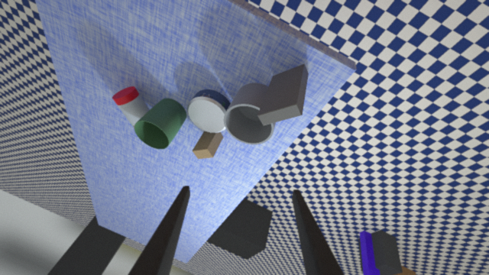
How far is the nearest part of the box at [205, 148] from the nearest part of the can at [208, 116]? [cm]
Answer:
Around 1.4 cm
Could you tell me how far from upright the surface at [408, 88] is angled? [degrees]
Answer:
Around 90°
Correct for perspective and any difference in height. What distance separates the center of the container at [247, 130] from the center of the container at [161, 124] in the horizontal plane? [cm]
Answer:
Around 19.6 cm
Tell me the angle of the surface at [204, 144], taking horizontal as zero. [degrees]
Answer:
Around 90°
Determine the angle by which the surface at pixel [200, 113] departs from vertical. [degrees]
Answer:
Around 90°
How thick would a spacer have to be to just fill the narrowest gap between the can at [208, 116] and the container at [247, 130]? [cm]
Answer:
Around 0.7 cm
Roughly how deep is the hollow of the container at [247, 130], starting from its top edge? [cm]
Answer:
Around 6.3 cm
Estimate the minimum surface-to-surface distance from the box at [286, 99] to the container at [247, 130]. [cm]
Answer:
Around 1.2 cm
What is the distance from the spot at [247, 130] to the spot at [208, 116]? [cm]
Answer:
Around 7.7 cm
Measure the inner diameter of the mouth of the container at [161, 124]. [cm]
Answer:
Around 7.1 cm
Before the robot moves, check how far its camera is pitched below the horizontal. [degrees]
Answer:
Around 44°
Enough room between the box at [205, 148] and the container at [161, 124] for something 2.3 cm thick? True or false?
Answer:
True
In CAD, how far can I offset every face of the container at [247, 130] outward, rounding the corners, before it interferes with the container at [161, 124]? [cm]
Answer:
Around 11.7 cm
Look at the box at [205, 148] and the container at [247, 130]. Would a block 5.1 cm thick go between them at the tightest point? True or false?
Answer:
True
